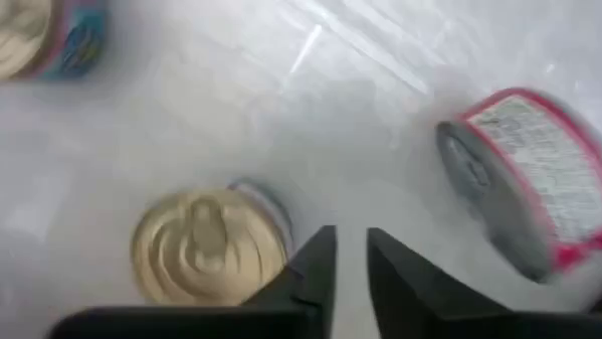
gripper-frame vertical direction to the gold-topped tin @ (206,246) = down
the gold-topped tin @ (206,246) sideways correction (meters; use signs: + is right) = -0.074
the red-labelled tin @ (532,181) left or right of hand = right
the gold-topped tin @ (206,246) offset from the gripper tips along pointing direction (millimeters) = 57
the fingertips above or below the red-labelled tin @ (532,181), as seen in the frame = below
